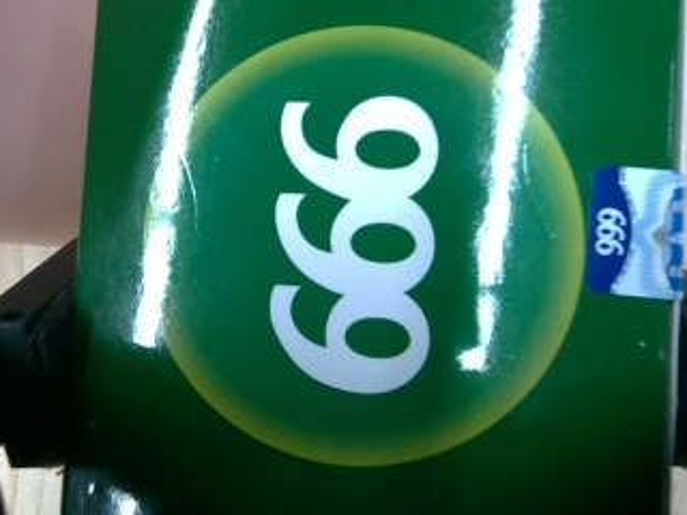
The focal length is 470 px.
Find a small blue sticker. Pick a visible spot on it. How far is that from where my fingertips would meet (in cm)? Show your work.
Where the fingertips would meet: at (350, 266), depth ≈ 11.2 cm
Small blue sticker: at (623, 200), depth ≈ 6.1 cm
Ahead = object depth - fingertip depth = 6.1 - 11.2 = -5.1 cm
Right of the fingertips ≈ 3.2 cm
Down from the fingertips ≈ -0.9 cm
Total distance = sqrt(ahead^2 + right^2 + down^2) = sqrt((-5.1)^2 + 3.2^2 + (-0.9)^2) = 6.1 cm
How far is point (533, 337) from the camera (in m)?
0.062
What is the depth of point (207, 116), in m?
0.063
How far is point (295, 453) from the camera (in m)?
0.063
